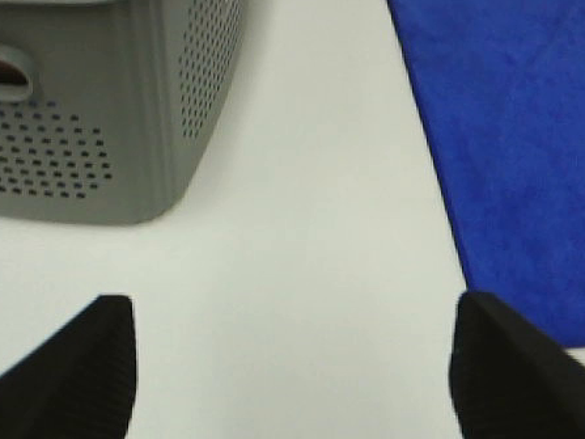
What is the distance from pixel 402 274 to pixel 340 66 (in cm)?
21.8

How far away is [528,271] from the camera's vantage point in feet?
1.471

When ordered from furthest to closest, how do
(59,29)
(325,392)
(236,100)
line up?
(236,100), (325,392), (59,29)

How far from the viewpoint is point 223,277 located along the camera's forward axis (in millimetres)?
435

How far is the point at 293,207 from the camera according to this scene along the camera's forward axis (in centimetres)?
47.2

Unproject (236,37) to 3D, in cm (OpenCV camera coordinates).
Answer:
(-4.6, -14.9, 51.9)

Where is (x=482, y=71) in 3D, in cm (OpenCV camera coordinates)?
(16.8, -13.1, 56.4)

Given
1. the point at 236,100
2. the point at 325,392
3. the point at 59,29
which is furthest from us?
the point at 236,100

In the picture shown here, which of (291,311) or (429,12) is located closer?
(291,311)

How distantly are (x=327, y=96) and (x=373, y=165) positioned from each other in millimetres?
85

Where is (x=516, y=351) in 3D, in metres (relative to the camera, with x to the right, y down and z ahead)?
(0.032, 0.019, 0.096)

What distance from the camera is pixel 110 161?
1.302 ft

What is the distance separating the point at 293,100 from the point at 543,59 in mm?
232

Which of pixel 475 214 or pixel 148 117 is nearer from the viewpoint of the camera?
pixel 148 117

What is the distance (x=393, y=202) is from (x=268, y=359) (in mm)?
153

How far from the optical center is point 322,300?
1.402 feet

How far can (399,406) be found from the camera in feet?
1.275

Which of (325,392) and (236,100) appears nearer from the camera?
(325,392)

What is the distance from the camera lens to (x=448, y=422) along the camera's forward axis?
0.384 metres

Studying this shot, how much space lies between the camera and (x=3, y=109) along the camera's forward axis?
36.1 cm

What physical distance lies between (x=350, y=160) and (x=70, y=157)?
0.211 meters

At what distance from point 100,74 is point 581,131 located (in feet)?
1.271

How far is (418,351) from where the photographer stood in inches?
16.12
